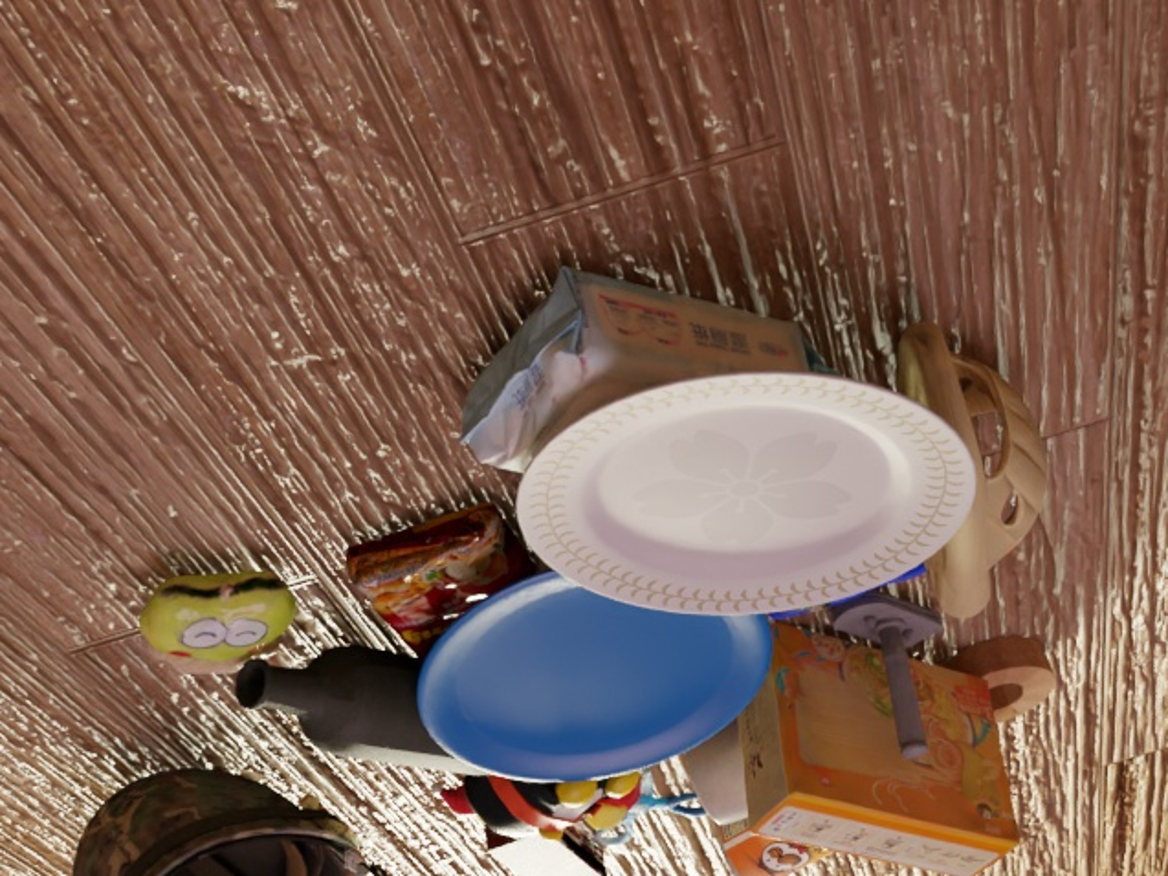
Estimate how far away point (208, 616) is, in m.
0.989
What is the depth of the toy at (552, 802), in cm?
129.5
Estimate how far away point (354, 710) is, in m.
1.050
